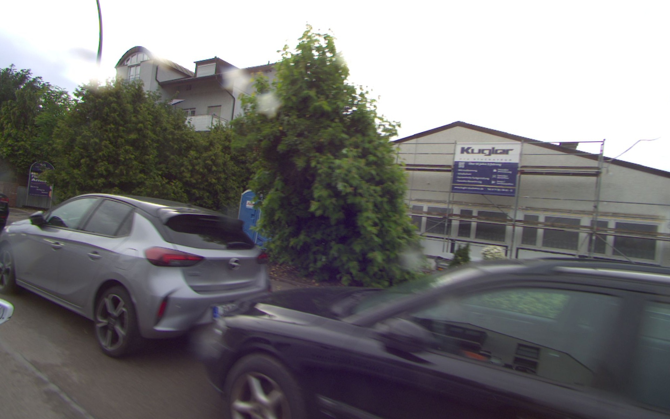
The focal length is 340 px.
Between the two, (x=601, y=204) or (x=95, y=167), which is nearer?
(x=95, y=167)

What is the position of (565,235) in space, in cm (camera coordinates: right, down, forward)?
(881, 60, 1323)

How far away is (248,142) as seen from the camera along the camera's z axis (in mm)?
5952

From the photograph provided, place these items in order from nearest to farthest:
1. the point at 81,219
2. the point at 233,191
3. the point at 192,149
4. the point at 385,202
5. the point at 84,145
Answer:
1. the point at 81,219
2. the point at 385,202
3. the point at 84,145
4. the point at 192,149
5. the point at 233,191

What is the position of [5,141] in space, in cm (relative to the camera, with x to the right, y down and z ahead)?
(-1606, -360, 1671)

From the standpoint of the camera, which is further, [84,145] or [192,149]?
[192,149]

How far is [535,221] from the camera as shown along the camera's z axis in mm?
12796

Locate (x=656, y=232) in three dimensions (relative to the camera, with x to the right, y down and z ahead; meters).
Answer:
(11.07, 0.44, 11.91)

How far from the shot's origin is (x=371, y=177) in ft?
20.7

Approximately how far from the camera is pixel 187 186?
44.0ft

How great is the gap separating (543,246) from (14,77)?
29.9m

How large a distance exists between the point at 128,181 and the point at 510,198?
14.4 m

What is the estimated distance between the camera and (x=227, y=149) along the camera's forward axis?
51.2 feet

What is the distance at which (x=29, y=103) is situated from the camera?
17409 millimetres

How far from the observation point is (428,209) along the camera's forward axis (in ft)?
52.5

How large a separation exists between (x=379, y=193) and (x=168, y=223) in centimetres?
394

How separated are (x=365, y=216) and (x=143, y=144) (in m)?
9.67

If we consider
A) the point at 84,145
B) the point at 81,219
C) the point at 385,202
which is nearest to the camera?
the point at 81,219

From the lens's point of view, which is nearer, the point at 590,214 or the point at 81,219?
the point at 81,219

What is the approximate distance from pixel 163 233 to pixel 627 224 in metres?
15.1

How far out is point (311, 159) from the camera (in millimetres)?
6378

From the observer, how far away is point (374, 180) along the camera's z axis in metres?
6.58

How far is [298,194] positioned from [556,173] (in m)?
11.0
